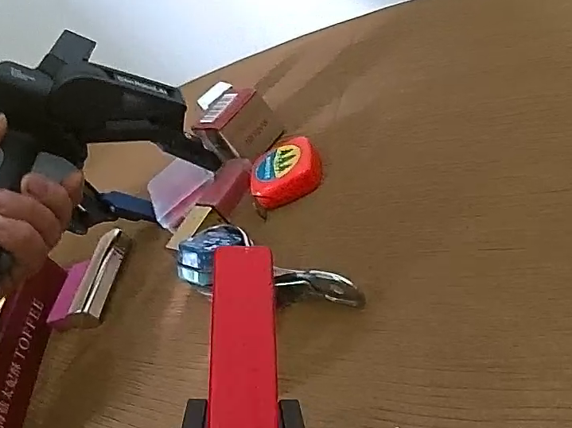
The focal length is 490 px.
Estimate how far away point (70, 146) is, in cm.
27.1
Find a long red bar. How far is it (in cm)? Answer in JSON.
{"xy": [243, 355], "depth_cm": 10.3}
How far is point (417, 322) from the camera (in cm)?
19.2
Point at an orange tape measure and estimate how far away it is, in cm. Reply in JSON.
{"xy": [286, 172], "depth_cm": 29.0}
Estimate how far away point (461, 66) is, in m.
0.27
